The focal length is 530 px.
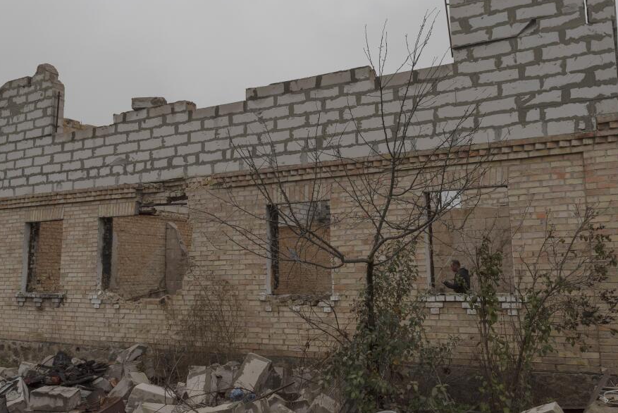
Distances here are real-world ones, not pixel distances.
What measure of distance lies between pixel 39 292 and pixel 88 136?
2945 millimetres

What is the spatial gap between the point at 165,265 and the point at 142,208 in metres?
5.98

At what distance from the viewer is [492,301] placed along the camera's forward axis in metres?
5.19

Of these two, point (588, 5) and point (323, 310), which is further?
point (323, 310)

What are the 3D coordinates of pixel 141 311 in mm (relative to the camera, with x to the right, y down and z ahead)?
(-2670, 1664, 8628)

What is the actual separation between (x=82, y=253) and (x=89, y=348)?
159 cm

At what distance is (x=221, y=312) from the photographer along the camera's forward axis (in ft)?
25.6

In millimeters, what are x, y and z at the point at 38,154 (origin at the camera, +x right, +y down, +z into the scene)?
(-5079, -980, 10109)

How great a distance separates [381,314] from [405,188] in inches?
93.1

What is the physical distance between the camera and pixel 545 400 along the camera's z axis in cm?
578

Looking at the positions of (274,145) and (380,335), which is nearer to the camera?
(380,335)

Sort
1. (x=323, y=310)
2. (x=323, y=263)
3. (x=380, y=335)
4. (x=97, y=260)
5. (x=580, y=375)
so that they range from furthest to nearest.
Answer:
(x=323, y=263) → (x=97, y=260) → (x=323, y=310) → (x=580, y=375) → (x=380, y=335)

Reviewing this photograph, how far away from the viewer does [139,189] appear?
8.87 metres

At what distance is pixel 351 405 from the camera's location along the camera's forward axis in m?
5.01

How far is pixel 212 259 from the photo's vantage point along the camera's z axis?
26.5ft

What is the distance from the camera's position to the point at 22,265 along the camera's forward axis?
10096 mm

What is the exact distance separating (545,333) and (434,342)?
1.74m

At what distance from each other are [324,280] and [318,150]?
7746mm

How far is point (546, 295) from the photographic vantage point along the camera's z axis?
5068 millimetres

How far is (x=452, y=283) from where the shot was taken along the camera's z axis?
7.42 metres

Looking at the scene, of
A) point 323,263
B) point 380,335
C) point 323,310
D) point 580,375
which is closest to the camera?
point 380,335

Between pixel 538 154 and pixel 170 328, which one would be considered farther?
pixel 170 328

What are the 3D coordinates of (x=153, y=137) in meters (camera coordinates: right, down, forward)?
(-2.59, -1.16, 8.89)
